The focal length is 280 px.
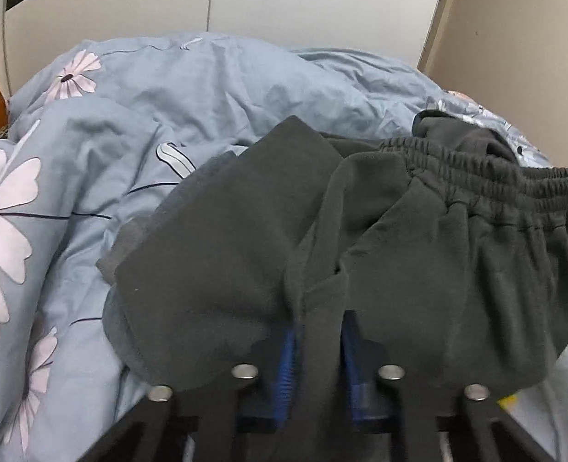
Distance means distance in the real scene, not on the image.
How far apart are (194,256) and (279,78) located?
341 mm

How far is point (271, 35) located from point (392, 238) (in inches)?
39.02

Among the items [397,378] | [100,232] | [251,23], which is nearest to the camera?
[397,378]

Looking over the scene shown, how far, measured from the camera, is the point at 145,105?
0.323 meters

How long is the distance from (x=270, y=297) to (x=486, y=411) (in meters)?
0.101

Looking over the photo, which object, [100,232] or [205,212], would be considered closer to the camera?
[205,212]

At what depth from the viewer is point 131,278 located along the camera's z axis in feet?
0.432

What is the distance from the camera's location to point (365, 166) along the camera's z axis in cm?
16.8

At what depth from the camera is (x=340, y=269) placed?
129 millimetres

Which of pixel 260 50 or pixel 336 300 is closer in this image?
pixel 336 300

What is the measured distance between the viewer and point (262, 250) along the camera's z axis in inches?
5.45

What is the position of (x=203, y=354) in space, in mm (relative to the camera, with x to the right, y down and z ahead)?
(-38, 57, 119)

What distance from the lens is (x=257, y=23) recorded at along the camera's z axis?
2.580 ft

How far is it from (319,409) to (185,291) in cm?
8.1

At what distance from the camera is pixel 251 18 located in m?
0.764

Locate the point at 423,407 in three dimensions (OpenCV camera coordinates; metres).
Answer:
(0.033, 0.043, 0.053)

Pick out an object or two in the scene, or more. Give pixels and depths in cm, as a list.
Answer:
- light blue flowered duvet [218,104]: 34.9 cm

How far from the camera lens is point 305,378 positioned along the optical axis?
0.303 feet
